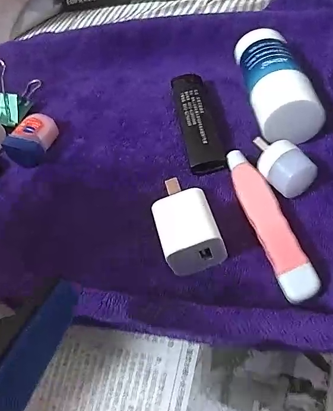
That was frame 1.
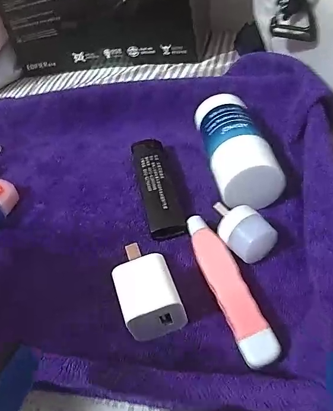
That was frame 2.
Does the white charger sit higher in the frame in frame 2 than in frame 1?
no
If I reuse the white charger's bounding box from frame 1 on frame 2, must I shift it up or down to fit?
down
